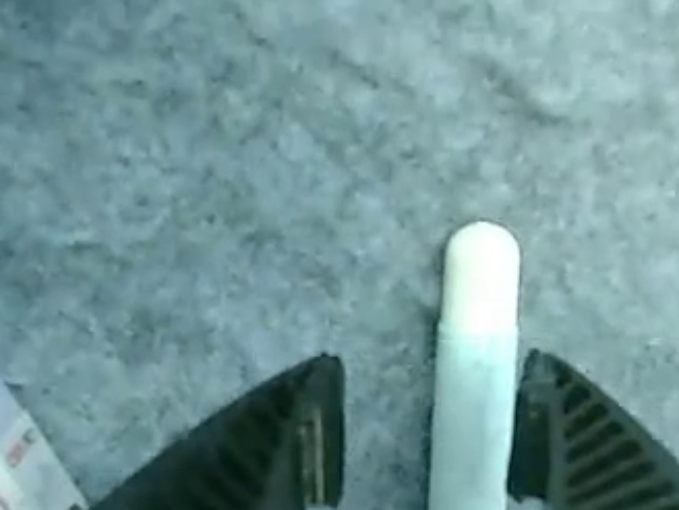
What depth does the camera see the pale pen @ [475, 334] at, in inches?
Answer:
The pale pen @ [475, 334] sits about 5in away.
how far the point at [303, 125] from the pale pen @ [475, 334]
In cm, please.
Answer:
Best guess: 4cm.
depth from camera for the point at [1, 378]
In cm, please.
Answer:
I'd say 15cm.
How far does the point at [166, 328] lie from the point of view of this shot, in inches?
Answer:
Roughly 6in.
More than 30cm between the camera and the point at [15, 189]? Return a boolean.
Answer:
False
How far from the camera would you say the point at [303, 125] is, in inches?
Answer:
Looks like 5in.
